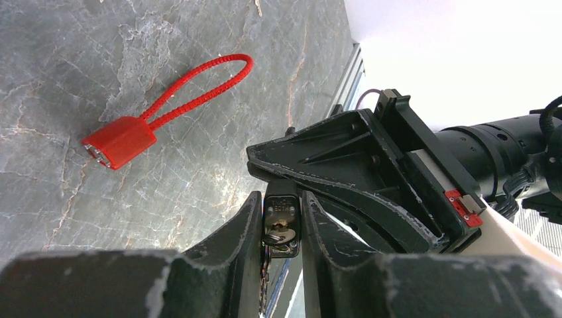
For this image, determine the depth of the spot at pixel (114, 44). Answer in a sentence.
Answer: I'd say 19.0 cm.
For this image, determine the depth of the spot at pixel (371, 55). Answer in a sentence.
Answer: I'd say 68.2 cm.
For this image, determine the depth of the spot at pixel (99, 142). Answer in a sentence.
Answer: I'd say 16.2 cm.
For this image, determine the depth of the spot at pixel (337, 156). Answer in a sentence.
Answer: I'd say 18.4 cm.
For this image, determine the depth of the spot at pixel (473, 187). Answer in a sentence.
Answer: I'd say 13.8 cm.
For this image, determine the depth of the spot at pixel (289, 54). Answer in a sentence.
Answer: I'd say 39.3 cm.
